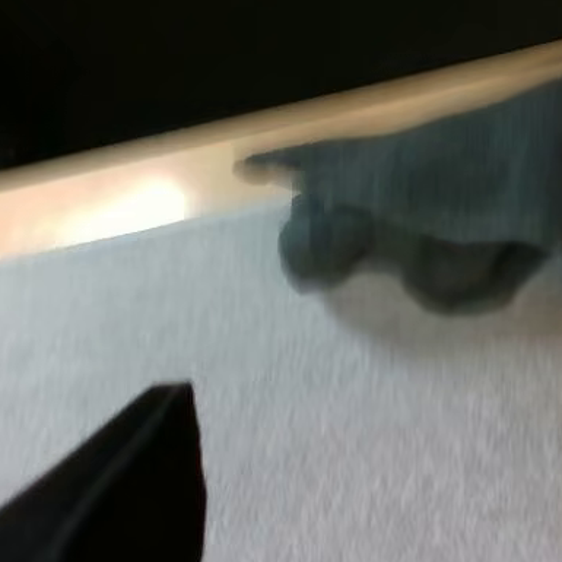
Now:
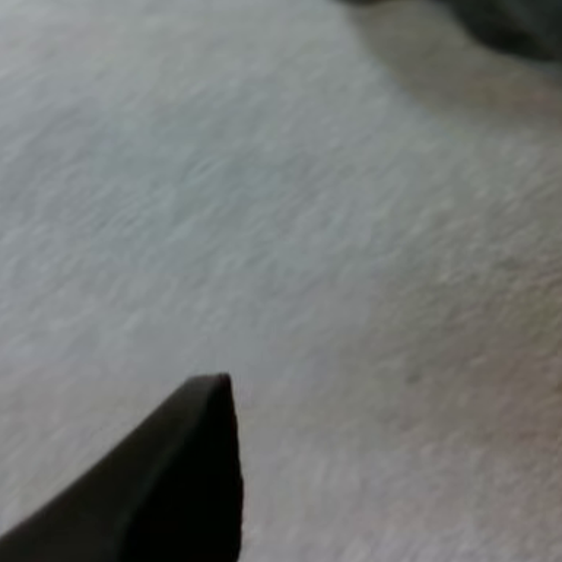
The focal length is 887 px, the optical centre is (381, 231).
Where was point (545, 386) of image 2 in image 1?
out of view
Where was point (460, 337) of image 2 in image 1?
out of view
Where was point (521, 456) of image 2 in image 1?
out of view
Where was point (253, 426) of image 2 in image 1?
out of view
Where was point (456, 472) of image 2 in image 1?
out of view
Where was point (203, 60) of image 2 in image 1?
[207, 377]
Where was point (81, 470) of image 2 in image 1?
out of view
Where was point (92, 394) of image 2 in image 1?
out of view
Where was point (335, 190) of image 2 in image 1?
[330, 473]
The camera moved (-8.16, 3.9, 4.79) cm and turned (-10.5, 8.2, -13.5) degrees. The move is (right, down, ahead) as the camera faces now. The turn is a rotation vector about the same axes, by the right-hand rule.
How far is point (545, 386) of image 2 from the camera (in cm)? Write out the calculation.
In image 1: out of view, so can't triangulate
Depth by eye ~ 34.4 cm
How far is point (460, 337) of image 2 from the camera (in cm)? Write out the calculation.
In image 1: out of view, so can't triangulate
Depth by eye ~ 35.2 cm
